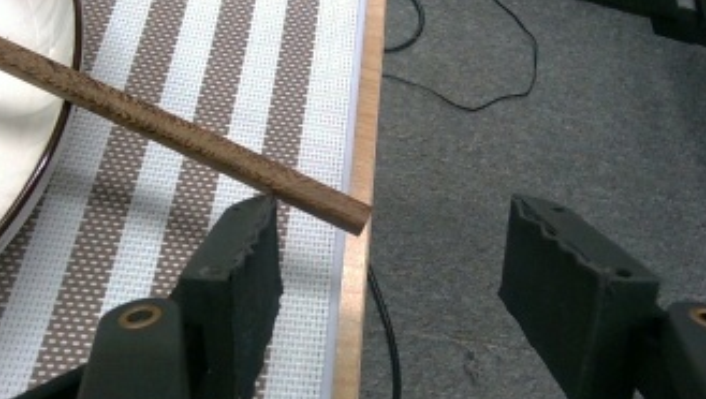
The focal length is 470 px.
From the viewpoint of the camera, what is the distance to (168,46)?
15.4 centimetres

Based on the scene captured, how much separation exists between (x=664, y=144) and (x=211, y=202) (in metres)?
1.155

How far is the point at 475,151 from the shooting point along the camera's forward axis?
933mm

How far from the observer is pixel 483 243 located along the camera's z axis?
34.01 inches

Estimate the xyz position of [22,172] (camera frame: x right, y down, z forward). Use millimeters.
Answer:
(-82, -7, 114)

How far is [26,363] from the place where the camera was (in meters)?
0.114

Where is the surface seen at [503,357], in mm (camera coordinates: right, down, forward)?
(257, 270, 794)

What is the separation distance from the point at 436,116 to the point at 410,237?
264 millimetres

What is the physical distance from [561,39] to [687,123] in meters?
0.344

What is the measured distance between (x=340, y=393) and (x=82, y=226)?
0.087 metres

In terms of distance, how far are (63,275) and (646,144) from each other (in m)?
1.156

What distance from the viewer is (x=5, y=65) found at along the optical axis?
109mm

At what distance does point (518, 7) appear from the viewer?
1098mm

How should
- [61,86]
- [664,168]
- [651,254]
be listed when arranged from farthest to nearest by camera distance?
[664,168] → [651,254] → [61,86]

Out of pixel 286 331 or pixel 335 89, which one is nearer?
pixel 286 331

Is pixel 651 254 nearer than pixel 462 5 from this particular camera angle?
Yes

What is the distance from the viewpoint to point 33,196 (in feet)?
0.327

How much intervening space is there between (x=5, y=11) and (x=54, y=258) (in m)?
0.076

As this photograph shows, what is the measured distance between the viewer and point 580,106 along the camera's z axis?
40.26 inches

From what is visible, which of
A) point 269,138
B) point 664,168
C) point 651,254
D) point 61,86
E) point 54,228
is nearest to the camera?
point 61,86

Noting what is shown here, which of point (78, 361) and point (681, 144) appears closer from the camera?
point (78, 361)

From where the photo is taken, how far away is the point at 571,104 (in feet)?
3.347

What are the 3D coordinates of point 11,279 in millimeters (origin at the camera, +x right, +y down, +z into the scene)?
(-89, 21, 120)
